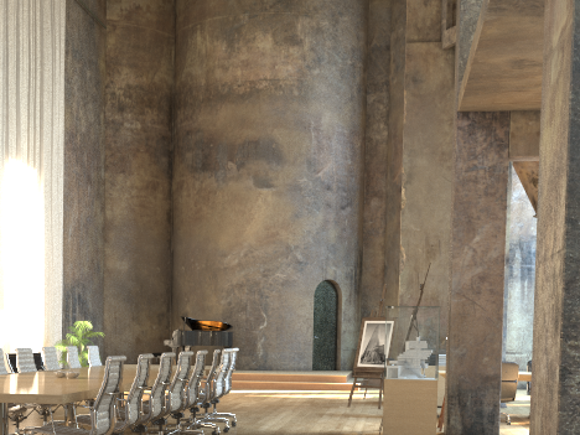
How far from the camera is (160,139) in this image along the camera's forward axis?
28953mm

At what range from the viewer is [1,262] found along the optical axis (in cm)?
1985

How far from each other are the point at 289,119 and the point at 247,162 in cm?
145

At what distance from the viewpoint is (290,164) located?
89.6ft

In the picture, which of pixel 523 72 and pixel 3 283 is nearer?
pixel 523 72

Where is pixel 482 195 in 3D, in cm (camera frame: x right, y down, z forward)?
(226, -23, 1331)

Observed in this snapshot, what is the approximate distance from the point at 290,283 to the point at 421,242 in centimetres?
726

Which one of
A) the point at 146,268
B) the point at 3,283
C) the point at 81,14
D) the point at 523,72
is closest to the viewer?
the point at 523,72

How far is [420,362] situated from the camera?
24.0 meters

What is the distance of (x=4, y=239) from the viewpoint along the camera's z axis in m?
19.9

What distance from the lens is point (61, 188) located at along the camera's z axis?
23.7 metres

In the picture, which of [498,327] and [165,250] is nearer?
[498,327]

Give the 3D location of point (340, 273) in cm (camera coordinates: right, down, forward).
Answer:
(125, 141, 2773)

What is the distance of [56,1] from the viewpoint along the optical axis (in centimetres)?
2368

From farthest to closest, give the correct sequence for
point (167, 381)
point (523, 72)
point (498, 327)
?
point (498, 327)
point (523, 72)
point (167, 381)

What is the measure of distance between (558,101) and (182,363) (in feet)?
18.1

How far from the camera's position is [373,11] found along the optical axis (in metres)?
29.4

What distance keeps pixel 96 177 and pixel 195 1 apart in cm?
516

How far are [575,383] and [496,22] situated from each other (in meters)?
4.95

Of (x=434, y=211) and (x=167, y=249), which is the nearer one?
(x=434, y=211)

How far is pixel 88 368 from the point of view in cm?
1285

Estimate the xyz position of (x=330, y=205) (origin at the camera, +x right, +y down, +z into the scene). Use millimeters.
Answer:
(982, -277, 27669)

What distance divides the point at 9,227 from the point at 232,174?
822 centimetres
